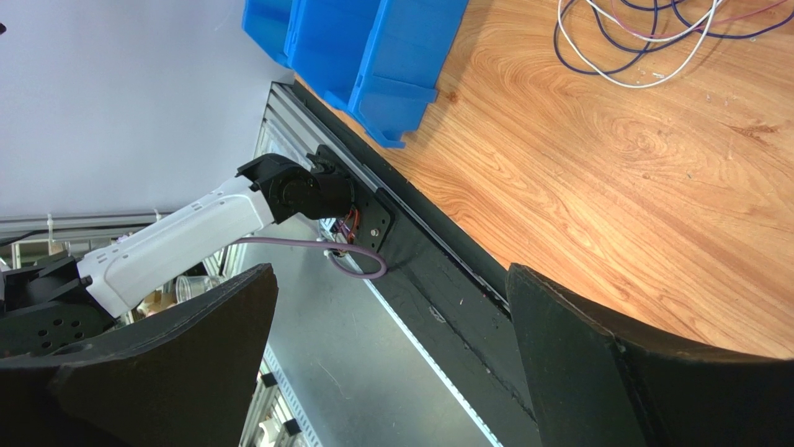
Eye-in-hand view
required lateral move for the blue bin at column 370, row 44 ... Left
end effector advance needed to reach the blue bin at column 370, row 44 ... 279 mm
